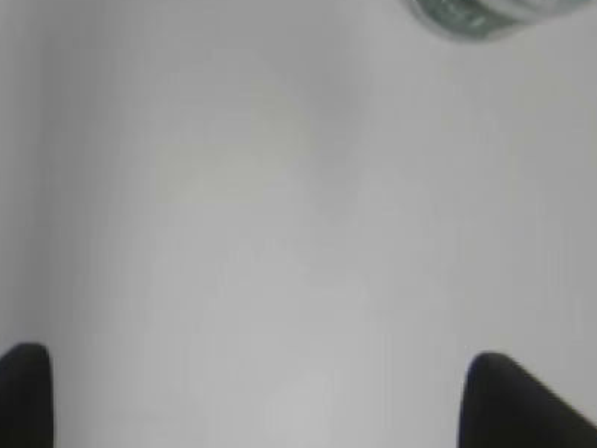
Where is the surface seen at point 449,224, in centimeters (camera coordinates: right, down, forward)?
(7.1, 0.0, 35.4)

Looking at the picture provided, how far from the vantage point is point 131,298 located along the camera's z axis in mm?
349

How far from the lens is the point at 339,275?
0.353 metres

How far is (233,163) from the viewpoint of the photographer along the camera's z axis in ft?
1.135

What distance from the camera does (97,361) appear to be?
1.152 ft

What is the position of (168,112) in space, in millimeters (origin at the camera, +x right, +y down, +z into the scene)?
(-62, -53, 342)

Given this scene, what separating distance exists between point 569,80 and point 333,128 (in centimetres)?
11.2

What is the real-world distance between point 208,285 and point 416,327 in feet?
0.333

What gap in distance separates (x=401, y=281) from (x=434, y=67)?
0.337 feet

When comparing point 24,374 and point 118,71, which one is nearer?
point 24,374

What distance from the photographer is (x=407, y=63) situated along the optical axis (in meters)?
0.347

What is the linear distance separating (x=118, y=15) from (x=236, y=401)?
0.193 meters

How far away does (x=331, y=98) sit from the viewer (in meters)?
0.346

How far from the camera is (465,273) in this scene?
1.170 feet

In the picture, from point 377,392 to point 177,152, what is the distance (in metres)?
0.150

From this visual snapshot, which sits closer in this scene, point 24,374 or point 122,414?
point 24,374

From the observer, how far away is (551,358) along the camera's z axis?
14.25 inches

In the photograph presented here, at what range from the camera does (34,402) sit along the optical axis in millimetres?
107

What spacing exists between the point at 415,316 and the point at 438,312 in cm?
1.1

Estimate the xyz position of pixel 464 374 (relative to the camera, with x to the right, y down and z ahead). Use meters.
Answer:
(0.079, 0.072, 0.361)
